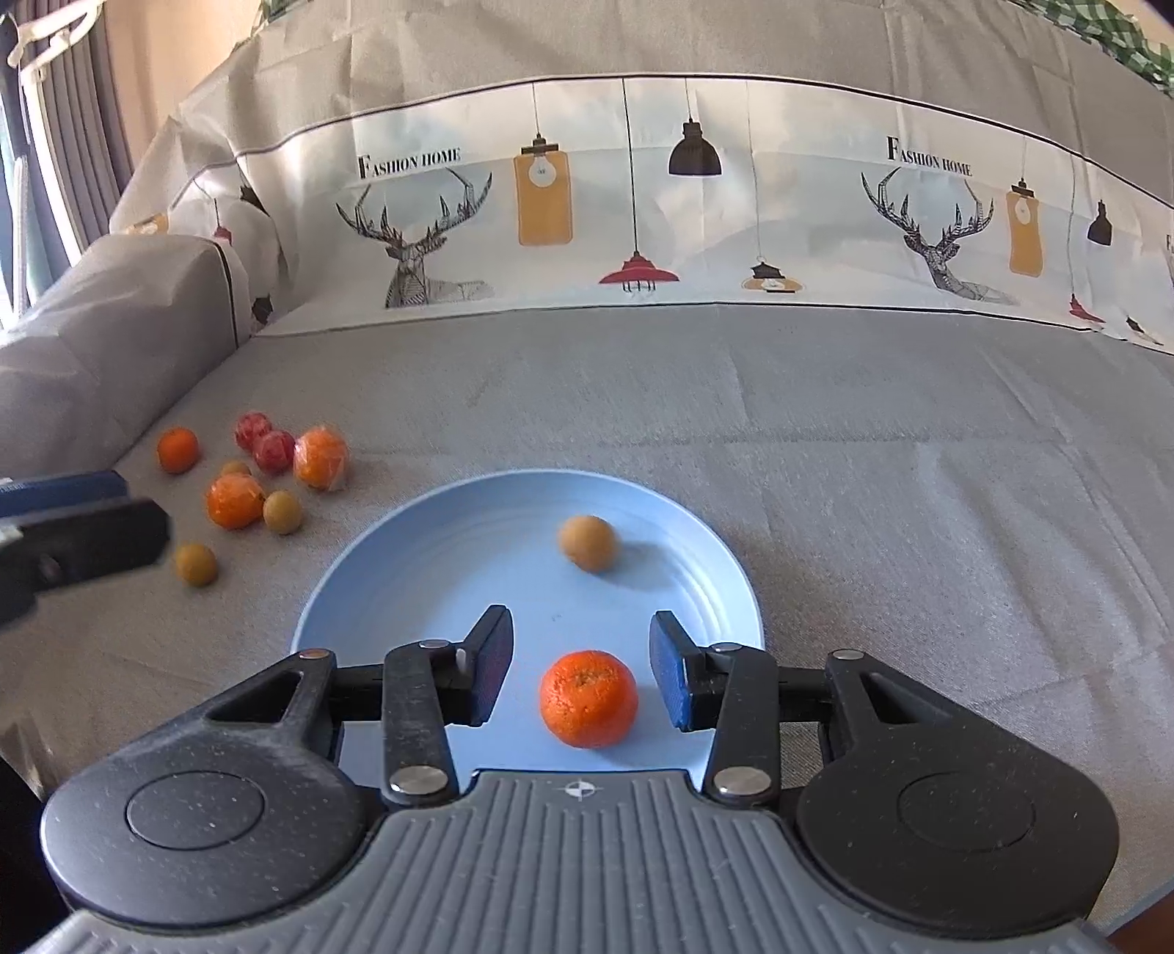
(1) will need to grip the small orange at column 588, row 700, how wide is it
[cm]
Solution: 3.6 cm
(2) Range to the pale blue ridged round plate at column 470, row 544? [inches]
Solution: 11.2 in
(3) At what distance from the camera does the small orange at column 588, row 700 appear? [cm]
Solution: 18.8 cm
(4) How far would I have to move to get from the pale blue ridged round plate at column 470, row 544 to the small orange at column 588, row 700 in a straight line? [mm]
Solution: 122 mm
